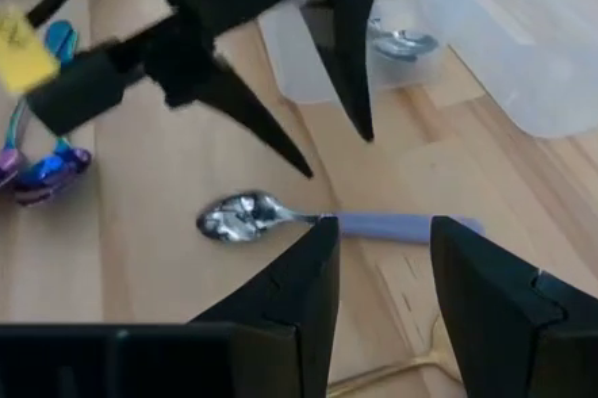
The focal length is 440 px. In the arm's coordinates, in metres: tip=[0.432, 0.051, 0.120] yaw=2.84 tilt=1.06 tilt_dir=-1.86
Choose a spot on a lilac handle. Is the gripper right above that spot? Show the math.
Lilac handle: pixel (405, 228)
Where the gripper would land: (378, 372)
Gap right in the image ≈ 0.019 m
Gap up in the image ≈ 0.075 m
Image right, in the arm's axes = (cos(yaw), sin(yaw)) = (cos(2.84), sin(2.84)) = (-0.955, 0.297)
Image up, in the arm's axes = (-sin(yaw), cos(yaw)) = (-0.297, -0.955)
Move = gap right × image right + gap up × image up = 0.019 × (-0.955, 0.297) + 0.075 × (-0.297, -0.955) = (-0.040, -0.066) m
Goal = tip + move = (0.432, 0.051) + (-0.040, -0.066) = (0.392, -0.015) m
Length of the move = √((-0.040)² + (-0.066)²) = 0.077 m
Lined up (within 0.02 m)? 0.077 ≥ 0.02, so no
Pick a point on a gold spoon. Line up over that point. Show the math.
Gold spoon: pixel (439, 358)
Where the gripper would land: (378, 372)
Gap right in the image ≈ 0.029 m
Gap up in the image ≈ 0.005 m
Image right, in the arm's axes = (cos(yaw), sin(yaw)) = (cos(2.84), sin(2.84)) = (-0.955, 0.297)
Image up, in the arm's axes = (-sin(yaw), cos(yaw)) = (-0.297, -0.955)
Move = gap right × image right + gap up × image up = 0.029 × (-0.955, 0.297) + 0.005 × (-0.297, -0.955) = (-0.029, 0.004) m
Goal = tip + move = (0.432, 0.051) + (-0.029, 0.004) = (0.403, 0.055) m
Length of the move = √((-0.029)² + 0.004²) = 0.029 m
Already lined up (within 0.02 m)? 0.029 ≥ 0.02, so no
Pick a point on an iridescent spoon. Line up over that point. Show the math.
Iridescent spoon: pixel (50, 175)
Where the gripper would land: (378, 372)
Gap right in the image ≈ -0.190 m
Gap up in the image ≈ 0.100 m
Image right, in the arm's axes = (cos(yaw), sin(yaw)) = (cos(2.84), sin(2.84)) = (-0.955, 0.297)
Image up, in the arm's axes = (-sin(yaw), cos(yaw)) = (-0.297, -0.955)
Move = gap right × image right + gap up × image up = -0.190 × (-0.955, 0.297) + 0.100 × (-0.297, -0.955) = (0.152, -0.152) m
Goal = tip + move = (0.432, 0.051) + (0.152, -0.152) = (0.584, -0.101) m
Length of the move = √(0.152² + (-0.152)²) = 0.215 m
Already lined up (within 0.02 m)? 0.215 ≥ 0.02, so no
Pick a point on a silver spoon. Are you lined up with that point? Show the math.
Silver spoon: pixel (237, 219)
Where the gripper would land: (378, 372)
Gap right in the image ≈ -0.080 m
Gap up in the image ≈ 0.081 m
Image right, in the arm's axes = (cos(yaw), sin(yaw)) = (cos(2.84), sin(2.84)) = (-0.955, 0.297)
Image up, in the arm's axes = (-sin(yaw), cos(yaw)) = (-0.297, -0.955)
Move = gap right × image right + gap up × image up = -0.080 × (-0.955, 0.297) + 0.081 × (-0.297, -0.955) = (0.052, -0.101) m
Goal = tip + move = (0.432, 0.051) + (0.052, -0.101) = (0.484, -0.050) m
Length of the move = √(0.052² + (-0.101)²) = 0.114 m
Lined up (within 0.02 m)? 0.114 ≥ 0.02, so no
